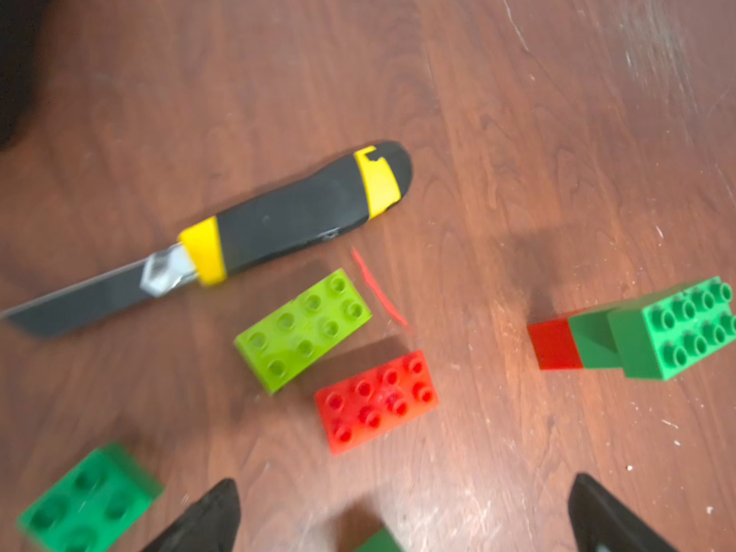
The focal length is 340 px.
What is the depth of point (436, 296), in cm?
22.5
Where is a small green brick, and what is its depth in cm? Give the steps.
Location: (313, 322)
Edges: (286, 303), (321, 356)
Size in pixels = sqrt((321 - 286)**2 + (356 - 303)**2) = 64 px
Actual size ~ 3.1 cm
Distance from the camera = focal length * actual size / size in pixels = 340 * 3.1 / 64 = 16.5 cm
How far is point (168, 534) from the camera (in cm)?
7.2
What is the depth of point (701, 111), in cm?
36.8
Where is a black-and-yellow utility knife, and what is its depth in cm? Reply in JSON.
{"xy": [327, 204], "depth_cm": 19.4}
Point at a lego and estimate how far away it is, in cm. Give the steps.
Location: (107, 491)
Edges: (62, 478), (119, 536)
Size in pixels = sqrt((119 - 62)**2 + (536 - 478)**2) = 81 px
Actual size ~ 3.2 cm
Distance from the camera = focal length * actual size / size in pixels = 340 * 3.2 / 81 = 13.4 cm
